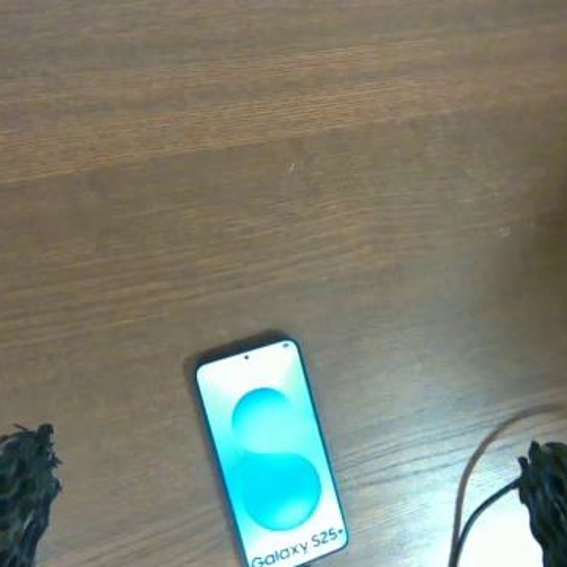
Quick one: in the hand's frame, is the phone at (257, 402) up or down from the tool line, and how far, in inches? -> down: 6.1 in
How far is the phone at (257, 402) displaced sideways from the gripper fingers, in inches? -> left: 1.1 in
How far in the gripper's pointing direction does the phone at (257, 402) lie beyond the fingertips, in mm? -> 208 mm
